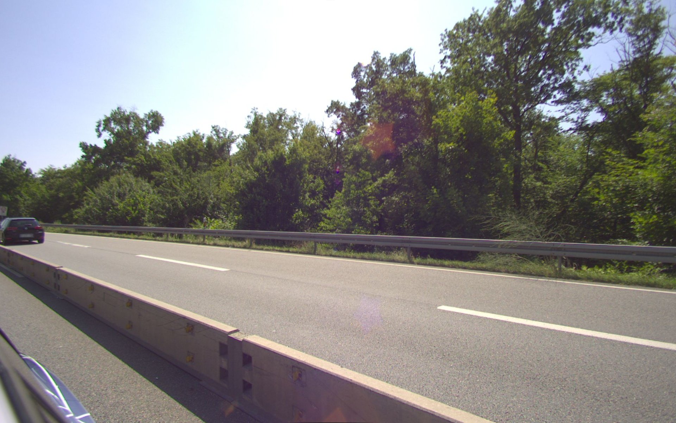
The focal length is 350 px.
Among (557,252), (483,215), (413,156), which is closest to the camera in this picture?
(557,252)

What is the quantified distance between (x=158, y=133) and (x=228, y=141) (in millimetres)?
18607

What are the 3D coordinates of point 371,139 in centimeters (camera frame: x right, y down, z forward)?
(184, -324, 1662)

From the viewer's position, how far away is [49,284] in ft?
22.8

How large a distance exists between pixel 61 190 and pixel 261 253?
76.7 m

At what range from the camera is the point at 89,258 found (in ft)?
42.2

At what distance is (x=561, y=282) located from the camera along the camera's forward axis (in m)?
7.42

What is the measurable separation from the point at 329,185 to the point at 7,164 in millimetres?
65794

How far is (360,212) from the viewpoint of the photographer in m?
18.6

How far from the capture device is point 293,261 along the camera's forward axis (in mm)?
11384

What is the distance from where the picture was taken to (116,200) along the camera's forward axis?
32.5 m

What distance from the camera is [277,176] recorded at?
2010 centimetres

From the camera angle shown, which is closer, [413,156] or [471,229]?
[471,229]

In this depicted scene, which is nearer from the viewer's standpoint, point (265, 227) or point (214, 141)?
point (265, 227)

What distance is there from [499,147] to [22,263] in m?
16.6

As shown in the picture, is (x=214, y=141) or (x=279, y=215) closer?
(x=279, y=215)

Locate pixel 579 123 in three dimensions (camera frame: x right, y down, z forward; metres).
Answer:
(16.60, -5.63, 23.63)

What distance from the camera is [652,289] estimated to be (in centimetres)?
665

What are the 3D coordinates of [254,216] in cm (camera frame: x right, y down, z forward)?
(-451, 38, 2021)

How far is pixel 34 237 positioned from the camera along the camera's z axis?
17799 millimetres

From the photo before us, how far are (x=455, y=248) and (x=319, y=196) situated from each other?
13901 mm

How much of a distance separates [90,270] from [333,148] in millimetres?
22509

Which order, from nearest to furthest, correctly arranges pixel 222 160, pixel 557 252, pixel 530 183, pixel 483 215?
pixel 557 252, pixel 483 215, pixel 530 183, pixel 222 160
